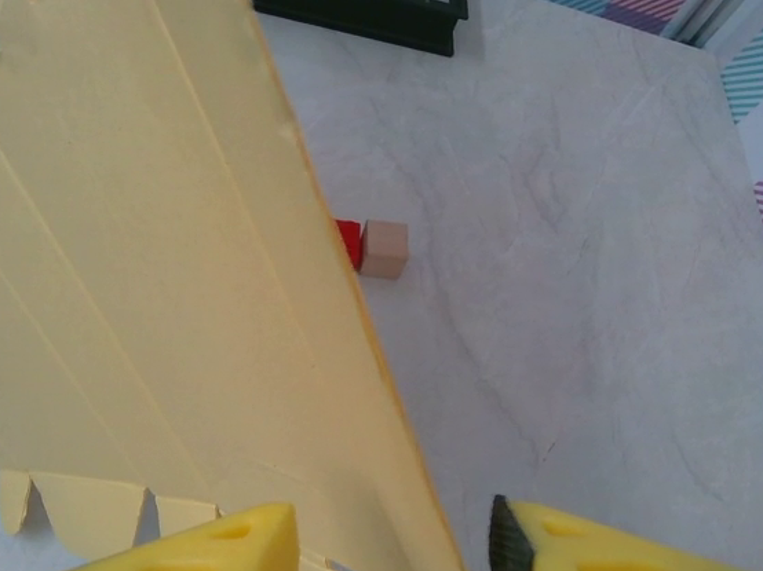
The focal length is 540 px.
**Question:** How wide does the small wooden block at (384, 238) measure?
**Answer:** 3.2 cm.

